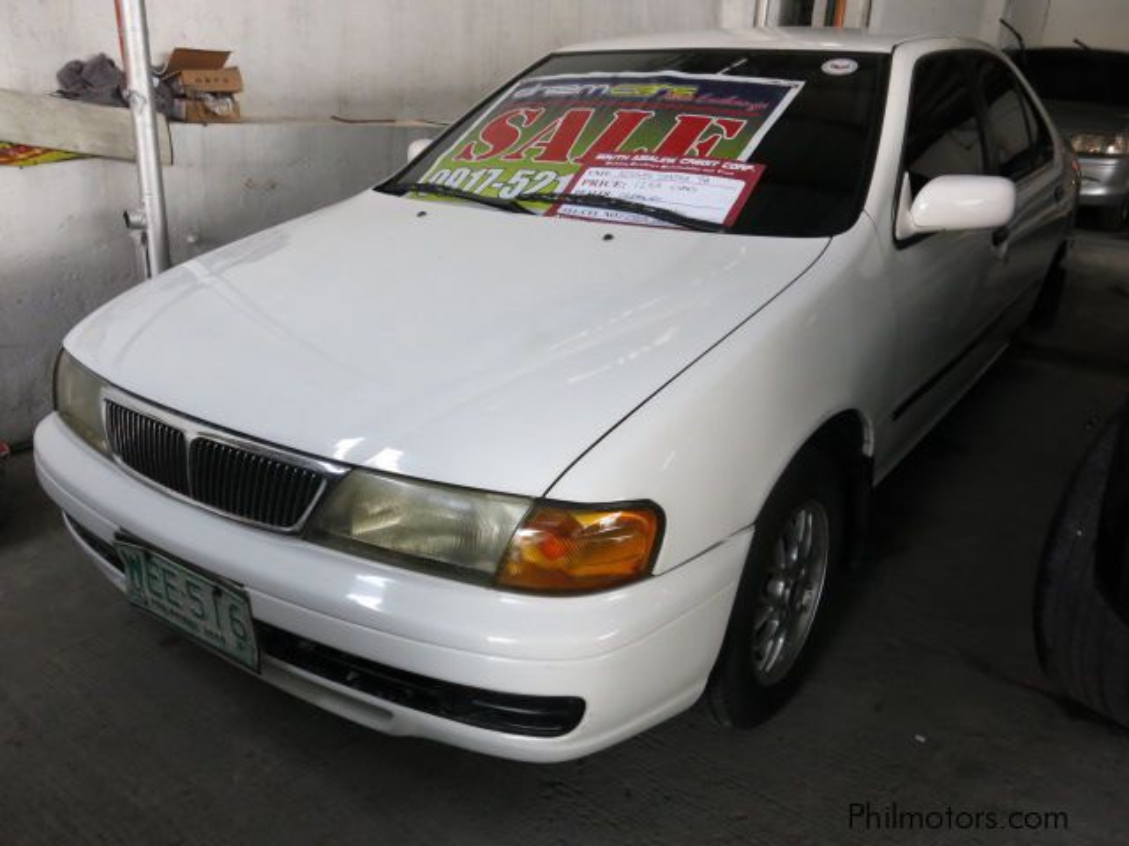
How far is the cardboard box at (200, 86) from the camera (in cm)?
342.6
